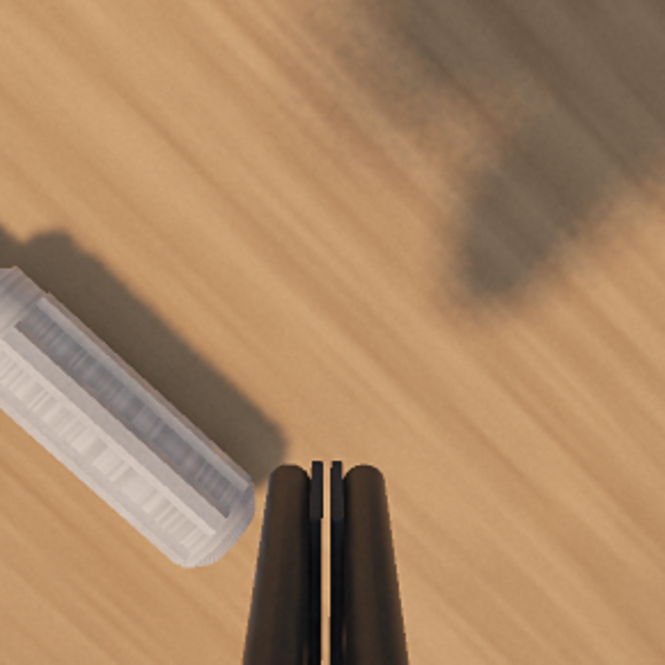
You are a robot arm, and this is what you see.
Using depth, how far is the screwdriver near <26, 351> from the point at <533, 517>, in cm?
10.1 centimeters.

What is the direct line distance between the point at <271, 177> and the point at <274, 285>, in cm?
2.0 centimeters.

Depth check: is the screwdriver near <26, 351> in front of the point at <482, 629> from the camera's point of view? Reply YES or NO.
YES.

Say how far the point at <28, 173> is from the point at <131, 501>. Report lengths in cm.
6.2 centimeters.

Checking: how far is the point at <131, 501> from my camera right now, in cm?
18.0 centimeters.

the depth at the point at <505, 498>, in cm?
20.4 centimeters.

how far away is the point at <271, 177> from the camera in this shot
Report lengths in cm.
18.6 centimeters.

